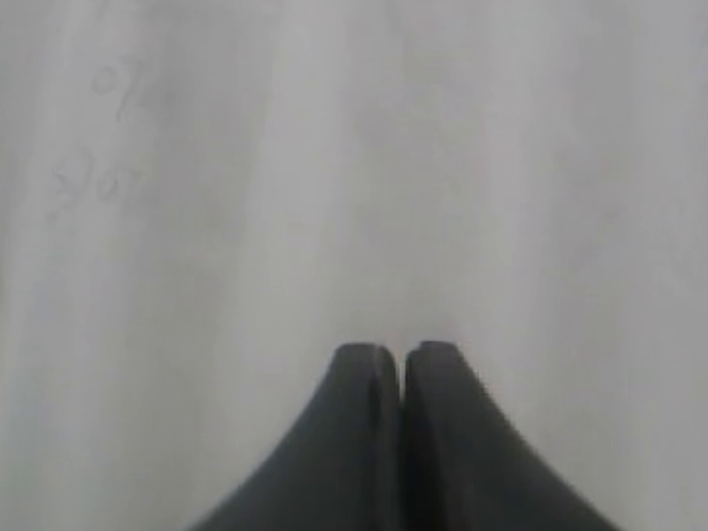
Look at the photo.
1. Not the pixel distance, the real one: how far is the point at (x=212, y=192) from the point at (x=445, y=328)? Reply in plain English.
The distance from the point at (x=212, y=192) to the point at (x=445, y=328) is 21.9 centimeters.
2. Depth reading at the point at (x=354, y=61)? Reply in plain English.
From where the picture was taken, the point at (x=354, y=61) is about 71.8 centimeters away.
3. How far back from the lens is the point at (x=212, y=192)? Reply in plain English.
Along the camera's viewing axis, the point at (x=212, y=192) is 68.3 centimeters out.
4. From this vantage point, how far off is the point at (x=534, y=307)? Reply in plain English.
The camera sees the point at (x=534, y=307) at a depth of 80.2 centimeters.
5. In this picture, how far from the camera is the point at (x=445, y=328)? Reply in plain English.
The point at (x=445, y=328) appears at a camera distance of 76.8 centimeters.
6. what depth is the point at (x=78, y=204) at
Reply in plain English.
The range from the camera to the point at (x=78, y=204) is 64.9 centimeters.
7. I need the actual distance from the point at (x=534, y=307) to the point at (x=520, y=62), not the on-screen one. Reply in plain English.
Between the point at (x=534, y=307) and the point at (x=520, y=62), the distance is 20.5 centimeters.
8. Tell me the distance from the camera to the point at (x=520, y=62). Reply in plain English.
The point at (x=520, y=62) sits 77.6 centimeters from the camera.
